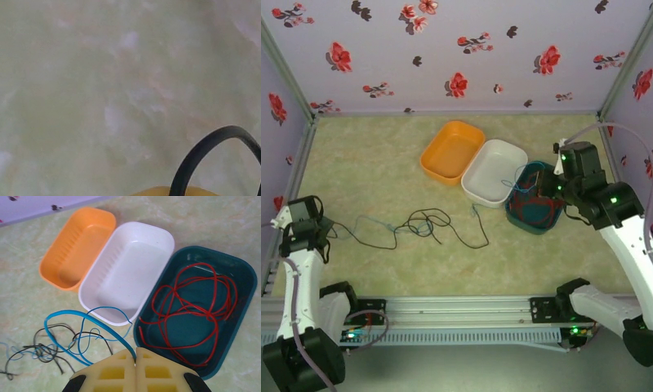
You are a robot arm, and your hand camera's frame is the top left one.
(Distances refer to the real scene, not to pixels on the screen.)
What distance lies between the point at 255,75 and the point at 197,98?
0.121 feet

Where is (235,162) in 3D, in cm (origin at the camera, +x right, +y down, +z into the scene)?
(5.6, 3.4, 20.3)

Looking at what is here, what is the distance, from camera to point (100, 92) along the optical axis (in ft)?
0.641

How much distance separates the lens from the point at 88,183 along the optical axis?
190 millimetres

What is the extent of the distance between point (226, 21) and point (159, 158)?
84 mm

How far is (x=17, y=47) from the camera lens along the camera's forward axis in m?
0.191

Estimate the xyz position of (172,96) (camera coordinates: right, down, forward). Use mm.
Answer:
(22, -1, 201)

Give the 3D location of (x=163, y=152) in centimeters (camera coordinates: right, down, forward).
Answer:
(1.7, 2.7, 19.7)

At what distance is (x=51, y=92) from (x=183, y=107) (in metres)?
0.067

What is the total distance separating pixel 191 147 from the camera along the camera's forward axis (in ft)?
0.655

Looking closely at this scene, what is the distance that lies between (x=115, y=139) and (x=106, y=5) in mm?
69

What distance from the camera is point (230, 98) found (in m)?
0.206

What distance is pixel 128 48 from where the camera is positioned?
0.200 meters

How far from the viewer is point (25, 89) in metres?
0.190

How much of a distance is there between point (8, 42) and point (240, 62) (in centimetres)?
12.2

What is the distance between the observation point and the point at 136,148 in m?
0.195

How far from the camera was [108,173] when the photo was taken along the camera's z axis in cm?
19.2

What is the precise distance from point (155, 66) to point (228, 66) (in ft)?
0.134
